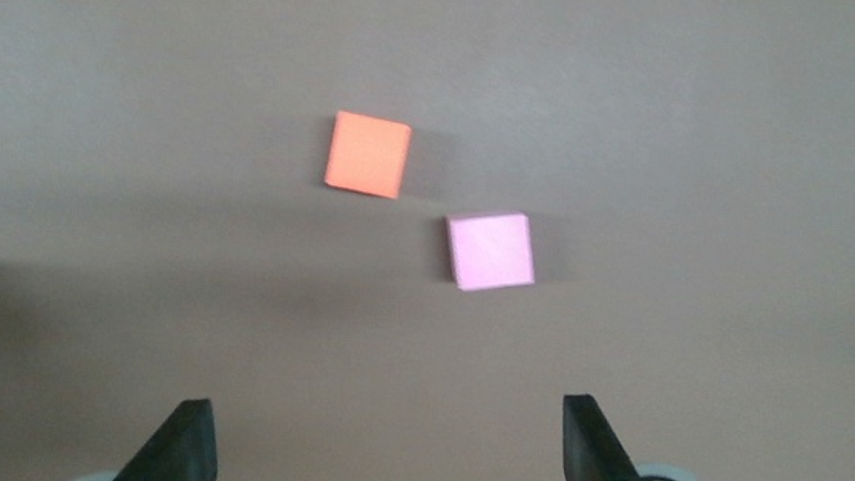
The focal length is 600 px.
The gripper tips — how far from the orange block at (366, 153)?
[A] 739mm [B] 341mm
B
